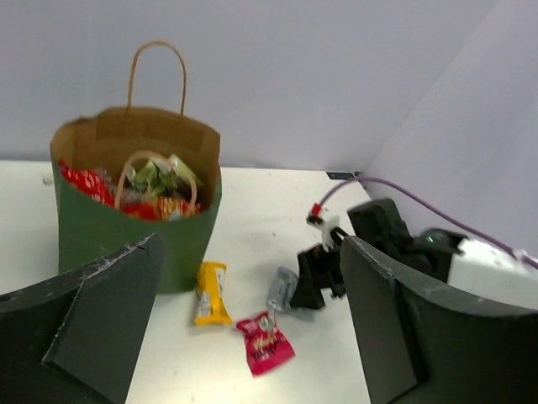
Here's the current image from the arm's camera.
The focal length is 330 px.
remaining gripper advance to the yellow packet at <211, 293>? 15.8cm.
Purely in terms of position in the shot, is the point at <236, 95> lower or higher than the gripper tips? Higher.
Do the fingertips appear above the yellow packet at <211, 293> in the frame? Yes.
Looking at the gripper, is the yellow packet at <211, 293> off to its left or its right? Left.
